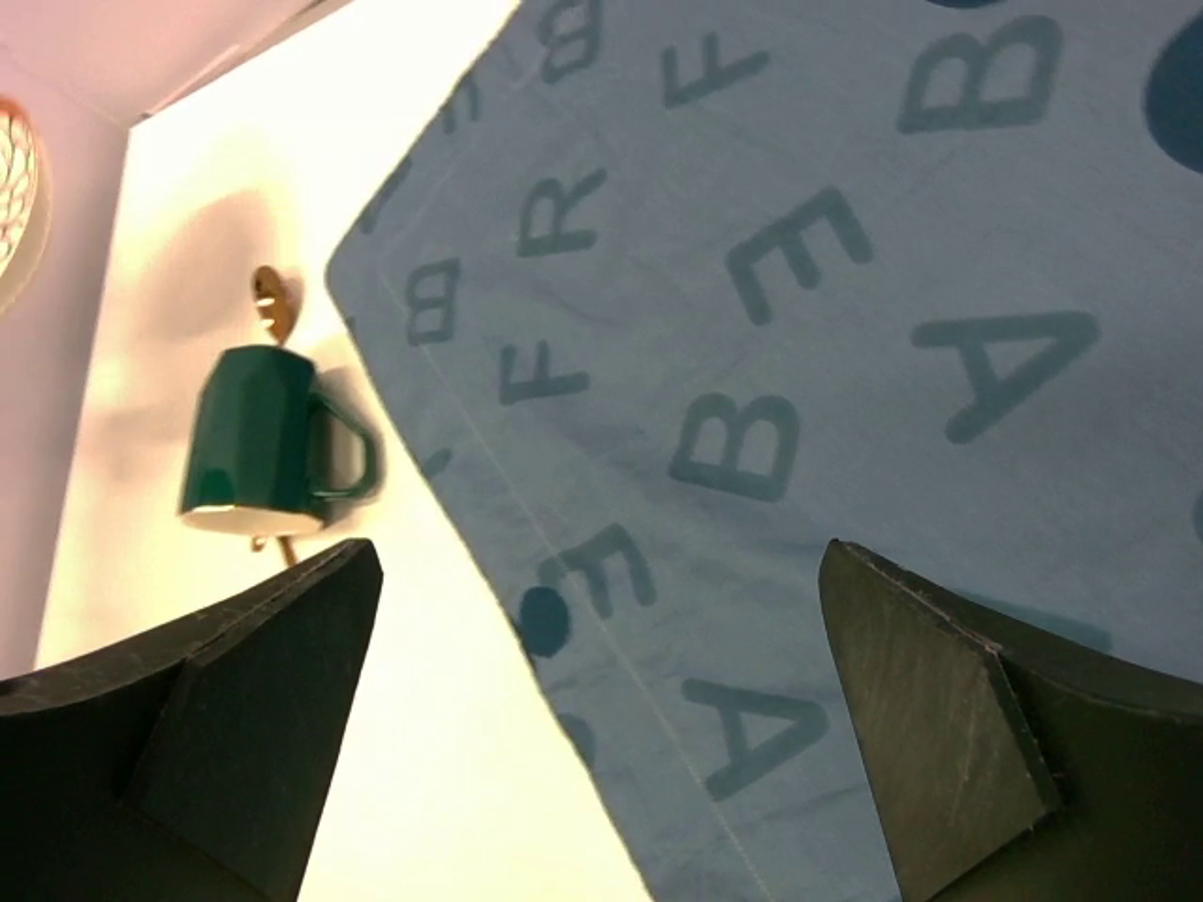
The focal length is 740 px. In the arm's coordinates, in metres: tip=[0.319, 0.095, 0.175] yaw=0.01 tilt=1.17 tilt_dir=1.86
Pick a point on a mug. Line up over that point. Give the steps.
Mug: pixel (260, 442)
Spot straight below the gripper: (847, 582)
Error right in the picture ≈ -0.321 m
Error up in the picture ≈ 0.090 m
Picture right, in the arm's axes = (cos(yaw), sin(yaw)) = (cos(0.01), sin(0.01)) = (1.000, 0.010)
Picture up, in the arm's axes = (-sin(yaw), cos(yaw)) = (-0.010, 1.000)
Move = error right × picture right + error up × picture up = -0.321 × (1.000, 0.010) + 0.090 × (-0.010, 1.000) = (-0.322, 0.087) m
New position = tip + move = (0.319, 0.095) + (-0.322, 0.087) = (-0.003, 0.182) m
Distance to move = √((-0.322)² + 0.087²) = 0.334 m
Lined up to begin with (within 0.02 m)? 0.334 ≥ 0.02, so no
